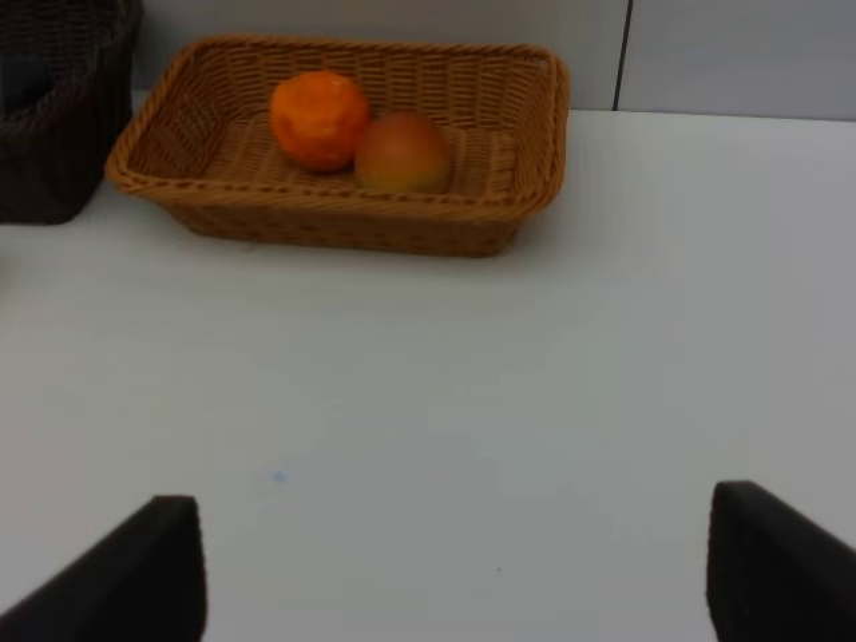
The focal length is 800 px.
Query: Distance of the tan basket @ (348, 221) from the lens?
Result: 533mm.
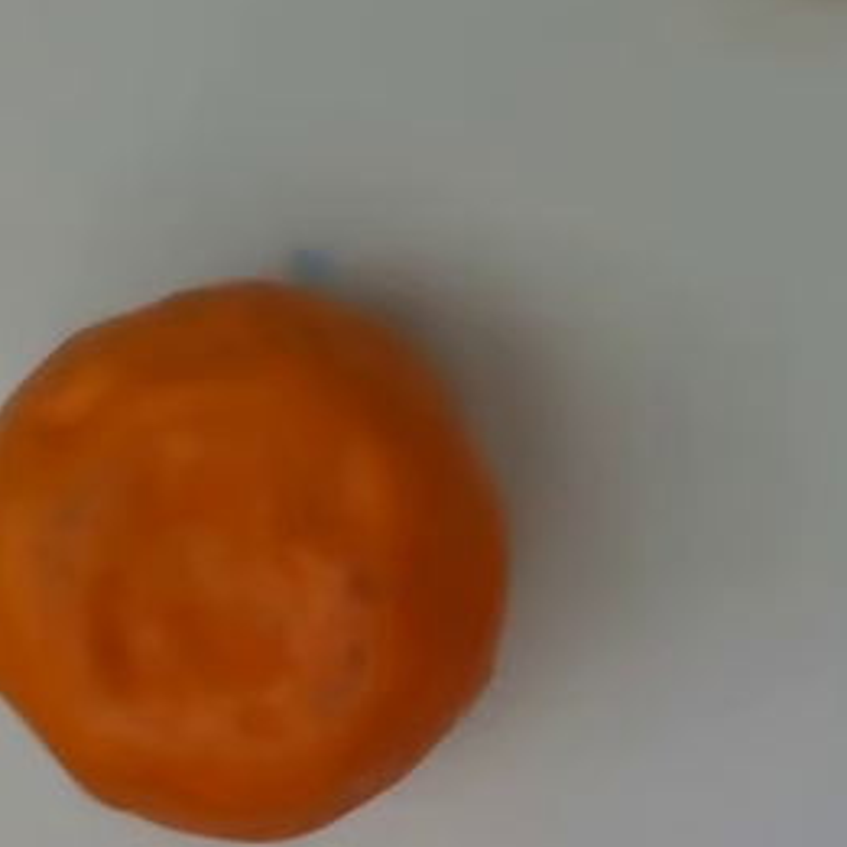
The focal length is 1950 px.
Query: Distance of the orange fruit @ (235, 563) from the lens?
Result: 249mm.
